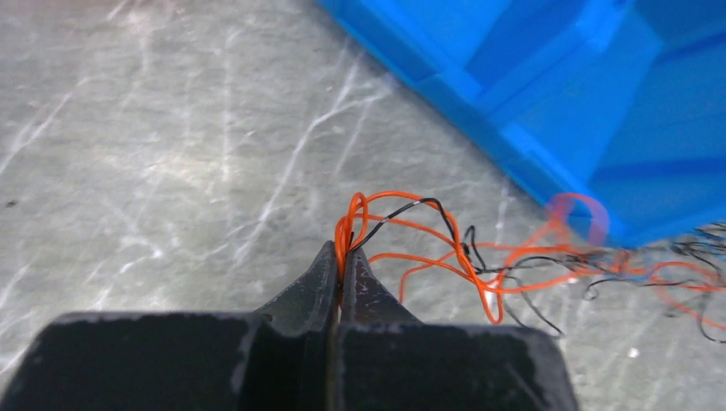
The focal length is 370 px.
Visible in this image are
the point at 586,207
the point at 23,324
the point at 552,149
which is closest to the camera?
the point at 23,324

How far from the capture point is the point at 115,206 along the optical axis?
0.216 metres

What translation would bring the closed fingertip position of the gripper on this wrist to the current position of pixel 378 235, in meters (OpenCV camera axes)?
(0.018, 0.002, 0.118)

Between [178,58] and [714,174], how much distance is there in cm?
34.9

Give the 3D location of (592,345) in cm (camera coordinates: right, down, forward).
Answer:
(20.9, 12.5, 33.2)

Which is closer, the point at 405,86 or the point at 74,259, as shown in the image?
the point at 74,259

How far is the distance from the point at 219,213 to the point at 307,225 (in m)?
0.057

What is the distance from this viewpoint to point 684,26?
0.330 m

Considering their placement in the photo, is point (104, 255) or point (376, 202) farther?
point (376, 202)

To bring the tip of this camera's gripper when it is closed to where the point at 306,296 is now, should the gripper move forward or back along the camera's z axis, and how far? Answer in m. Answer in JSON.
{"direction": "back", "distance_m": 0.059}

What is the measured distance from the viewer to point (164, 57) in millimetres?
223

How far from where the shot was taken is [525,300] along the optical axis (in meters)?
0.308

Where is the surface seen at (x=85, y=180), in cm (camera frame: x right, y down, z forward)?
(-16.0, -1.6, 21.1)

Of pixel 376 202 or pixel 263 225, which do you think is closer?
pixel 263 225

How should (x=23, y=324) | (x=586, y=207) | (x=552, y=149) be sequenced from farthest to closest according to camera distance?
(x=552, y=149)
(x=586, y=207)
(x=23, y=324)

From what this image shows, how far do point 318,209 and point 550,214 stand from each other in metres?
0.202

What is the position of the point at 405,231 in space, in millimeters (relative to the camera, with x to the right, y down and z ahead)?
(32, 18, 274)

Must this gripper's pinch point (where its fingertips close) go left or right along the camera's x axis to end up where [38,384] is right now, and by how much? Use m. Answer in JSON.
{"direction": "left", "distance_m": 0.021}

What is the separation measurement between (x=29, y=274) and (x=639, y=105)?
0.471 metres

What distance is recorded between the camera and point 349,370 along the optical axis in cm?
3.2

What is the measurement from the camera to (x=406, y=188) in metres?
0.274

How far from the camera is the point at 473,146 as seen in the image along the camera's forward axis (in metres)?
0.291

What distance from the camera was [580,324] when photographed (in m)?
0.328

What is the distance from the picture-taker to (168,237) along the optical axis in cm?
22.5

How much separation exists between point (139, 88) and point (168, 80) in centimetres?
1.7

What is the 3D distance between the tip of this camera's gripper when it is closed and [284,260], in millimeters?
109

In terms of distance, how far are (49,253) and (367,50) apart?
23.4cm
